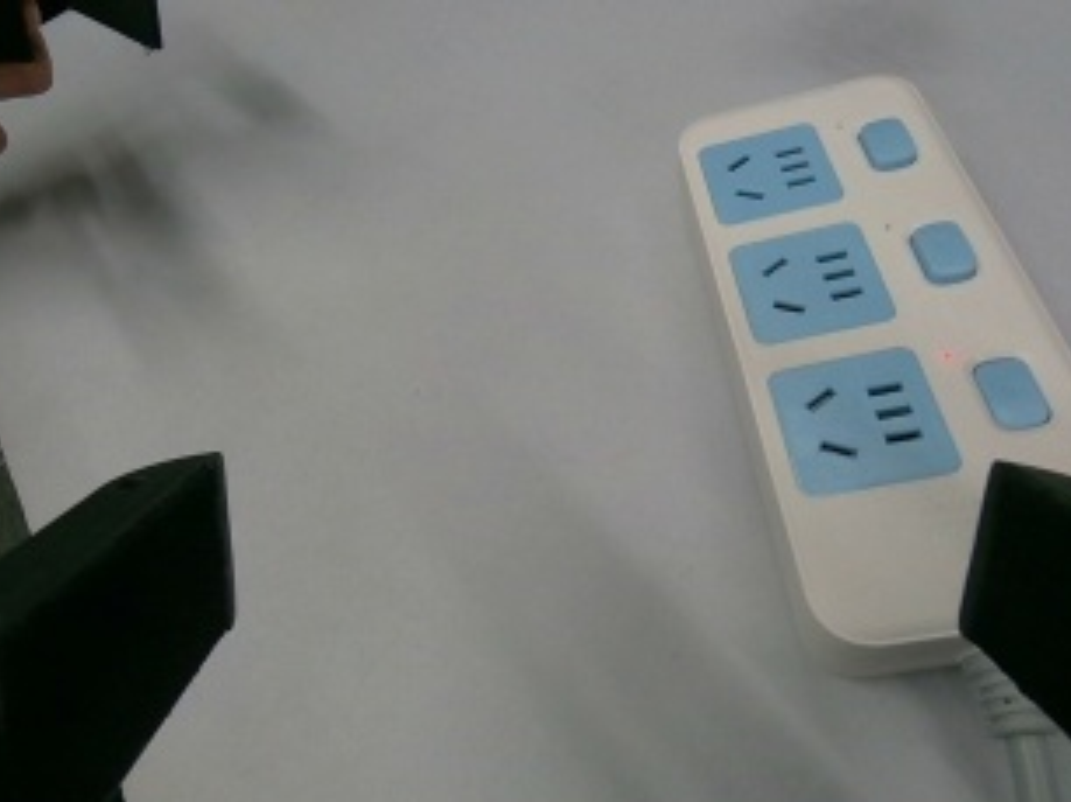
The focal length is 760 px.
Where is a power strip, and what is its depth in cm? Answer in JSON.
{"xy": [911, 379], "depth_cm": 17.3}
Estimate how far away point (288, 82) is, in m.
0.367
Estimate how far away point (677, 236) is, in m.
0.251
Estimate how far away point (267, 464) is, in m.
0.248
